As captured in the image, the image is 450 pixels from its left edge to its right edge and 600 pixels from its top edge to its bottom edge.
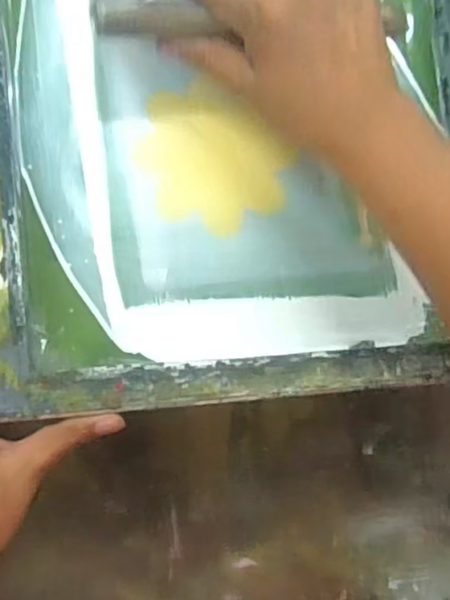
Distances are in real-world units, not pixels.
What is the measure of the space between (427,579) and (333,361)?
0.592 ft

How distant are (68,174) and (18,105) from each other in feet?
0.184

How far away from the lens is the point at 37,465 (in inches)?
13.49

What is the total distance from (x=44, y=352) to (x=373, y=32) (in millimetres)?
274

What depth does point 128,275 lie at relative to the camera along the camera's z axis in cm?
39.6

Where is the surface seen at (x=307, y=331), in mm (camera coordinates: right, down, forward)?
(55, 22, 421)

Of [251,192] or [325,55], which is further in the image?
[251,192]

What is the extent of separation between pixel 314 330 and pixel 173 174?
14.4cm

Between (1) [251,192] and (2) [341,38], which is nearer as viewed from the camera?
(2) [341,38]

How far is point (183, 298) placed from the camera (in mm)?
402

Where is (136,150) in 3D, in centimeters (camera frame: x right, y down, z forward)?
(-6.1, -10.0, 40.5)

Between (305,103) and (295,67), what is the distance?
0.021m

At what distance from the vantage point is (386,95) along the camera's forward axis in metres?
0.350

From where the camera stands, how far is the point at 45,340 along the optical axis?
1.227ft

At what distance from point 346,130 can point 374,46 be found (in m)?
0.050

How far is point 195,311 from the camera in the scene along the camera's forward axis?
0.403 meters

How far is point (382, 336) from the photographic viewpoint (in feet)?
1.406

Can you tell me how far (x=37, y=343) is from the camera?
371 millimetres

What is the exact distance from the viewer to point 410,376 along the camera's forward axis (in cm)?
38.5

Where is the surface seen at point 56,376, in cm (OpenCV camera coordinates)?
(-9.9, 4.5, 34.0)

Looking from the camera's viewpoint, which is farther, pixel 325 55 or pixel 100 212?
pixel 100 212
